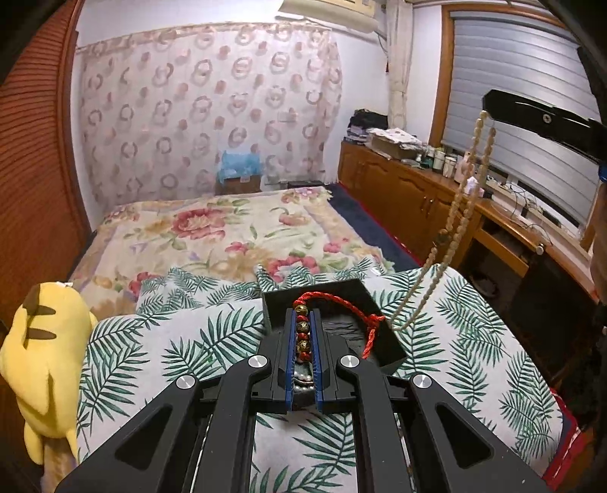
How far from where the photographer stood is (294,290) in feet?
0.911

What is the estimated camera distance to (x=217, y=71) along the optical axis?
1304 millimetres

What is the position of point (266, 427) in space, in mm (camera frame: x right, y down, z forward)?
(-38, 173, 190)

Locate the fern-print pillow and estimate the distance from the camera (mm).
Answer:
[170, 341], 253 mm

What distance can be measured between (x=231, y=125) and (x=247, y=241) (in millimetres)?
1301

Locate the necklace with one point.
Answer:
[461, 205]

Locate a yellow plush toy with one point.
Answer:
[42,349]

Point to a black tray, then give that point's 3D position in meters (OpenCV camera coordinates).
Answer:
(390, 349), at (0.099, 0.103, 0.237)

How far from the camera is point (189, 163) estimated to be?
1.671m

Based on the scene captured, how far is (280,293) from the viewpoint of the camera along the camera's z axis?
0.272m

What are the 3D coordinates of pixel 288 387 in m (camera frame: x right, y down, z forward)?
(-0.005, 0.044, 0.071)

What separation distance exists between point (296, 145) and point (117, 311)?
6.209 ft

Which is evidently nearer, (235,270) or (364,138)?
(235,270)

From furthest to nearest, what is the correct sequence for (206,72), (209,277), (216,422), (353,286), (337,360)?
(206,72)
(209,277)
(353,286)
(337,360)
(216,422)

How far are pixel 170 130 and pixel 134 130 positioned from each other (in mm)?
320

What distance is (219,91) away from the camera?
55.96 inches

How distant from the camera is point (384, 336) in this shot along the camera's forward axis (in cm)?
25.0

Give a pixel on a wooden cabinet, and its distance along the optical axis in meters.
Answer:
[417,193], 1.417 meters

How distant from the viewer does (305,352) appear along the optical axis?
115 millimetres

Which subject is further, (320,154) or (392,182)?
(320,154)

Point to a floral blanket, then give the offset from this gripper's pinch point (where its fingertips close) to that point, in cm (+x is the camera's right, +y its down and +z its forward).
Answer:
(227, 228), offset (-34.4, -17.2, 88.9)

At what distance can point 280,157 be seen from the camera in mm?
1952

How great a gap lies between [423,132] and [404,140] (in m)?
0.396
